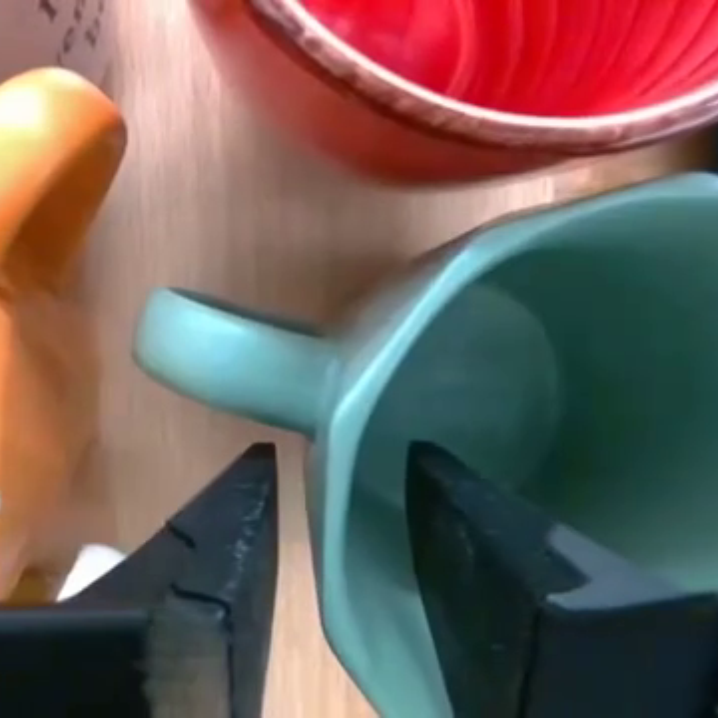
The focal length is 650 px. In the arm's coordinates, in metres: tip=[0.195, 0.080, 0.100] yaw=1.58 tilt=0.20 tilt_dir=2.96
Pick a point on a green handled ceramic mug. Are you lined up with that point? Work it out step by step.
Green handled ceramic mug: pixel (643, 348)
Where the gripper would land: (347, 469)
Gap right in the picture ~ 0.065 m
Gap up in the picture ~ 0.016 m
Picture right, in the arm's axes = (cos(yaw), sin(yaw)) = (cos(1.58), sin(1.58)) = (-0.009, 1.000)
Picture up, in the arm's axes = (-sin(yaw), cos(yaw)) = (-1.000, -0.009)
Move = gap right * picture right + gap up * picture up = 0.065 * (-0.009, 1.000) + 0.016 * (-1.000, -0.009) = (-0.017, 0.065) m
Goal = tip + move = (0.195, 0.080) + (-0.017, 0.065) = (0.178, 0.145) m
Distance to move = sqrt((-0.017)**2 + 0.065**2) = 0.067 m
Lined up (within 0.02 m)? 0.067 >= 0.02, so no
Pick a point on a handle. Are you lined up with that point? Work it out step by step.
Handle: pixel (244, 361)
Where the gripper would land: (347, 469)
Gap right in the picture ~ -0.017 m
Gap up in the picture ~ 0.020 m
Picture right, in the arm's axes = (cos(yaw), sin(yaw)) = (cos(1.58), sin(1.58)) = (-0.009, 1.000)
Picture up, in the arm's axes = (-sin(yaw), cos(yaw)) = (-1.000, -0.009)
Move = gap right * picture right + gap up * picture up = -0.017 * (-0.009, 1.000) + 0.020 * (-1.000, -0.009) = (-0.020, -0.017) m
Goal = tip + move = (0.195, 0.080) + (-0.020, -0.017) = (0.175, 0.063) m
Distance to move = sqrt((-0.020)**2 + (-0.017)**2) = 0.026 m
Lined up (within 0.02 m)? 0.026 >= 0.02, so no
